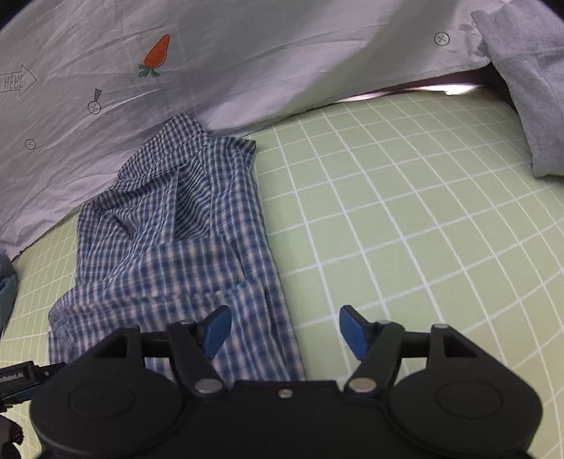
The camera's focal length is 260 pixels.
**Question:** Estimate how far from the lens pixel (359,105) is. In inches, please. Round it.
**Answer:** 14 in

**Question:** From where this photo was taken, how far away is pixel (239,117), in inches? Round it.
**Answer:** 14 in

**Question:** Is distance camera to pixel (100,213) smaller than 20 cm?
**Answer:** no

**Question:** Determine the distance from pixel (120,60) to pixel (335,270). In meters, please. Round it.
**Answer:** 0.38 m

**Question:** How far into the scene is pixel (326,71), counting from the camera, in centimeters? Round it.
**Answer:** 30 cm

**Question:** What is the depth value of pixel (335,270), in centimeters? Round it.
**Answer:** 21 cm

